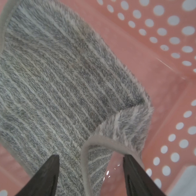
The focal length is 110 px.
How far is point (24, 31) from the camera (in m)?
0.114
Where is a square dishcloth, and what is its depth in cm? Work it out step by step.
Location: (49, 85)
Edge pixels: (5, 147), (112, 52)
Size in the image = sqrt((112 - 5)^2 + (147 - 52)^2) = 143 px
Actual size: about 17.1 cm
Depth = focal length * actual size / size in the image = 110 * 17.1 / 143 = 13.2 cm
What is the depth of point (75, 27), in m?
0.112
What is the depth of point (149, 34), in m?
0.121
